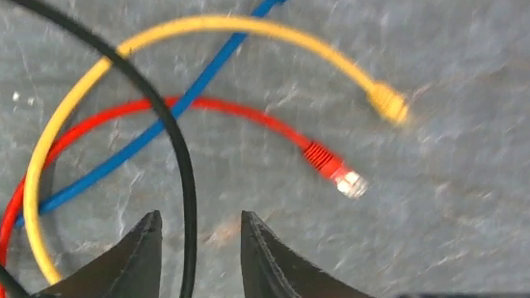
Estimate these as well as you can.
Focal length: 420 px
- To grab the red plug, do I steer left or right? Tell me briefly.
- Right, as far as I can tell.
- how far is the red plug in front of gripper along the direction its pointing
No need to be exact. Tell me briefly.
- The red plug is 77 mm ahead.
